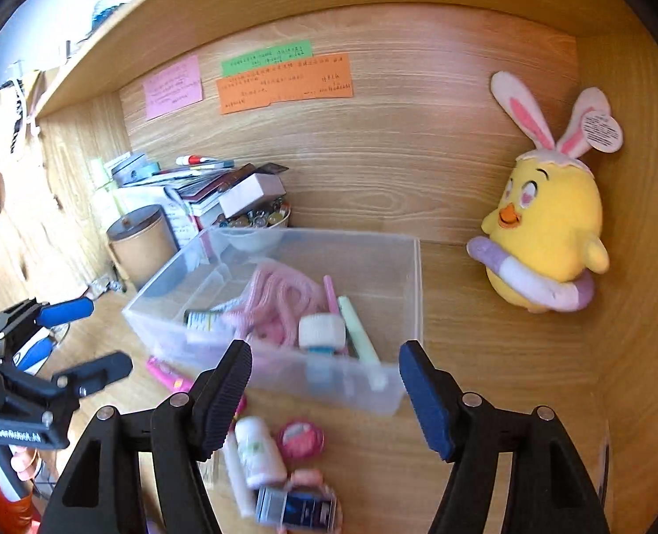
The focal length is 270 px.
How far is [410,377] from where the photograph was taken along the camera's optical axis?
9.4 centimetres

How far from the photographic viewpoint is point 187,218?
0.350 meters

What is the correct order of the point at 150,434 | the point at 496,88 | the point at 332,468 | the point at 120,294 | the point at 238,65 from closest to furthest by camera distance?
the point at 150,434 → the point at 332,468 → the point at 496,88 → the point at 238,65 → the point at 120,294

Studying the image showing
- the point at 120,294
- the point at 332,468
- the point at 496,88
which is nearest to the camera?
the point at 332,468

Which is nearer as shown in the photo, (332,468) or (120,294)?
(332,468)

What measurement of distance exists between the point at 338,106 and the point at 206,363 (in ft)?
1.124

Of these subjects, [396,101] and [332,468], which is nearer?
[332,468]

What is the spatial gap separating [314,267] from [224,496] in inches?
10.20

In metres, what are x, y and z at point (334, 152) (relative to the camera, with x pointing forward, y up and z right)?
(0.361, 0.162, 0.008)

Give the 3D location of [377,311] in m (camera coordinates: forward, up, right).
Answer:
(0.290, -0.047, 0.053)

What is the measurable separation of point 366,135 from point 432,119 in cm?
9.2

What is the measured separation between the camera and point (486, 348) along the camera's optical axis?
0.231 metres

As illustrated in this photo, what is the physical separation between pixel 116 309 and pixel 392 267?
40.6 cm

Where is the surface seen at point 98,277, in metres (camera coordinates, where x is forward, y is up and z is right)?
(0.392, -0.015, -0.452)

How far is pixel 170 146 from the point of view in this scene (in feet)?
1.361

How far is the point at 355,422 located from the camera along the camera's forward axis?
0.626ft

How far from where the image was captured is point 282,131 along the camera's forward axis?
0.361 metres

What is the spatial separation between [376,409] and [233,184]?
322 millimetres

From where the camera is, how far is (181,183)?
12.07 inches

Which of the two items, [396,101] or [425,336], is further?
[396,101]

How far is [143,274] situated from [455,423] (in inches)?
15.23

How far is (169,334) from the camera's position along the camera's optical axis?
0.657ft

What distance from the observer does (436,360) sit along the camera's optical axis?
23.0 centimetres
